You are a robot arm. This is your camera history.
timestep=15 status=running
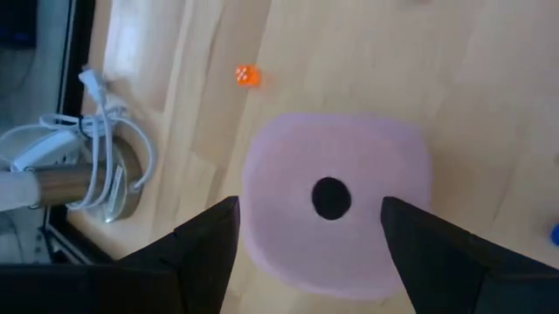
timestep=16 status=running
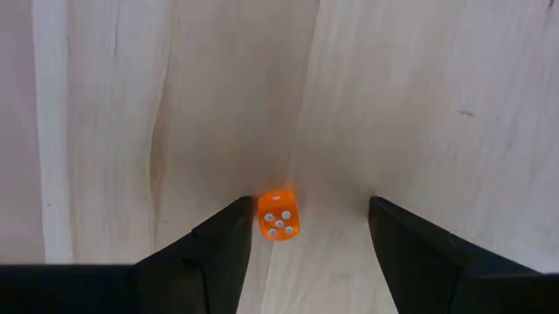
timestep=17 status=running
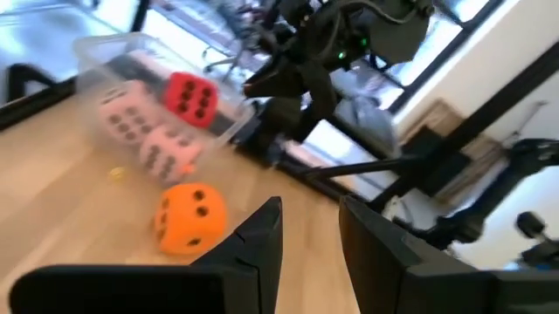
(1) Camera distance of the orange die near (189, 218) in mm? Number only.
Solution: 385
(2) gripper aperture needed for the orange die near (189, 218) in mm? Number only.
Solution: 106
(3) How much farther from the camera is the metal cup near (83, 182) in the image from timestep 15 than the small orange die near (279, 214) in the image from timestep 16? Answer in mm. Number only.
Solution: 155
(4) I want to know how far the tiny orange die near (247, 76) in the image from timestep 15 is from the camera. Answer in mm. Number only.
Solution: 216
